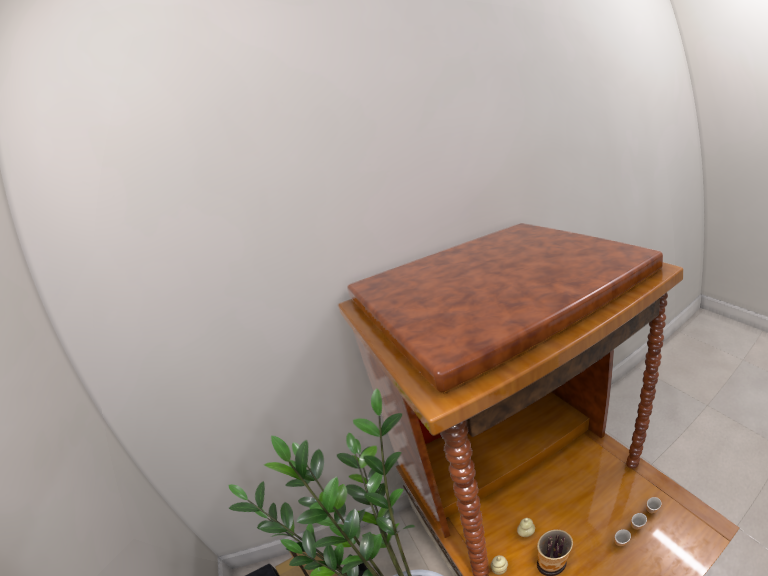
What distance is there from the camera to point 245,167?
0.90 metres

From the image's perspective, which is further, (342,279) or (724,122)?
(724,122)

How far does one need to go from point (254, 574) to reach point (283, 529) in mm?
726

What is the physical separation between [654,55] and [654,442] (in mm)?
1916

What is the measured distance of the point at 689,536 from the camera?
2.038 feet

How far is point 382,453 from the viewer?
728 mm

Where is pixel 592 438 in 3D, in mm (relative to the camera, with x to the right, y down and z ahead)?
(754, 544, 1120)

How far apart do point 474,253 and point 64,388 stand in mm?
1254

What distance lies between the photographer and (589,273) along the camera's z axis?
708 mm

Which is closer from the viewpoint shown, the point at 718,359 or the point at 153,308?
the point at 153,308

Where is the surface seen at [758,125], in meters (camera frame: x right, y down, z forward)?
(2.081, -0.903, 1.155)

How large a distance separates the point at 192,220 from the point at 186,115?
0.932 feet

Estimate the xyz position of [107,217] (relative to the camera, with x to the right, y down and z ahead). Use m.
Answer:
(-0.743, -0.190, 0.793)

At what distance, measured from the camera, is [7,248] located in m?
0.63

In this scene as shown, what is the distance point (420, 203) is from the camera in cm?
108.8

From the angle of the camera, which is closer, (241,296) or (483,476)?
(241,296)

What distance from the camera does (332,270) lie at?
105.0 cm

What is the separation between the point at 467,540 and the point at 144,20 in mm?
1563

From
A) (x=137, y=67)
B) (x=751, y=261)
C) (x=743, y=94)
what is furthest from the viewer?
(x=751, y=261)

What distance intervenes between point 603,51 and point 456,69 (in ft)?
2.69

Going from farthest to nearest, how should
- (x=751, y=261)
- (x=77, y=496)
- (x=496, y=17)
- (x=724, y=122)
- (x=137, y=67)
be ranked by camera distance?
(x=751, y=261)
(x=724, y=122)
(x=496, y=17)
(x=137, y=67)
(x=77, y=496)

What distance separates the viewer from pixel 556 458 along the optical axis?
1.10 meters

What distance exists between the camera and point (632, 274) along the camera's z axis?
0.66 meters
